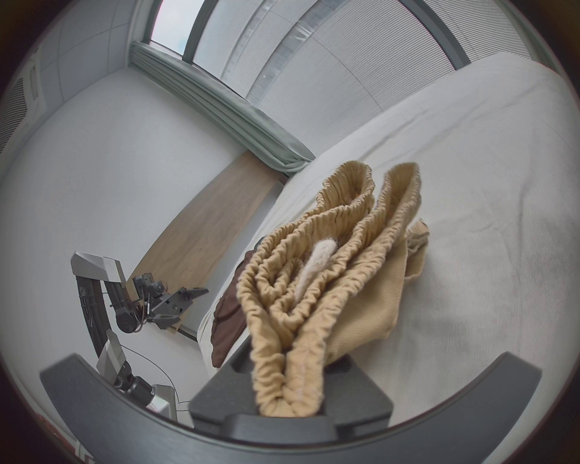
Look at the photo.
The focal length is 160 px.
- What is the distance between the camera and the spot at (362, 97)?
Options: 503 millimetres | 771 millimetres
- 771 millimetres
- whether the spot at (192, 146) is farther from the viewer than the spot at (427, 275)
Options: No | Yes
- Yes
- depth from camera for the spot at (321, 89)
Options: 232 millimetres | 835 millimetres | 440 millimetres | 122 millimetres
- 835 millimetres
- Q: distance between the spot at (314, 139) and the spot at (321, 89)?
Options: 629 millimetres | 391 millimetres
- 391 millimetres
- Measure how far the spot at (427, 275) and the spot at (308, 93) are from each other.
Options: 1960 millimetres | 1281 millimetres
- 1281 millimetres
- Estimate how far from the lens the spot at (314, 139) is.
Options: 3436 millimetres | 1152 millimetres | 1990 millimetres | 667 millimetres
- 1152 millimetres
